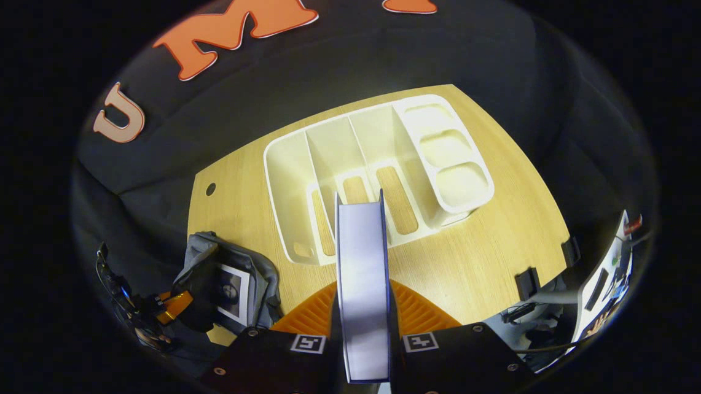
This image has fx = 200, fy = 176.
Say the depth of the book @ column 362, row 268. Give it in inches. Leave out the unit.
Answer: 4.7
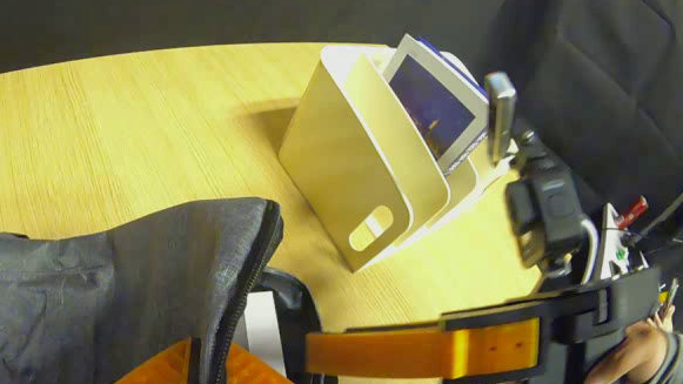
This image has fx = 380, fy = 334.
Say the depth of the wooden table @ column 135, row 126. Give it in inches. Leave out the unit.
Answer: 17.6
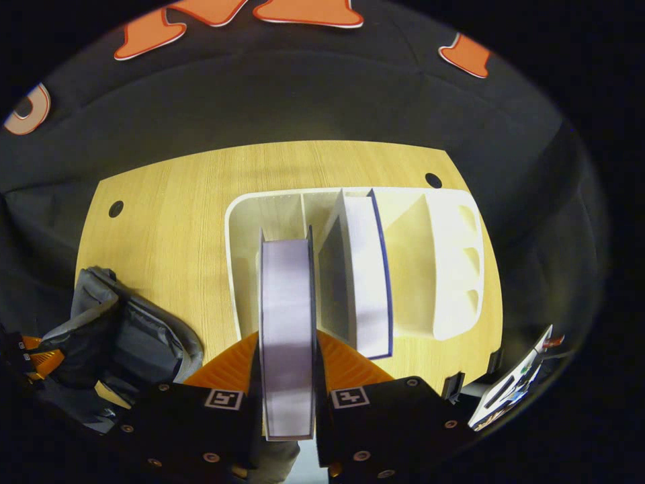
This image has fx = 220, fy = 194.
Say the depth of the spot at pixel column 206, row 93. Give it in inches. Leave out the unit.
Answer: 10.7
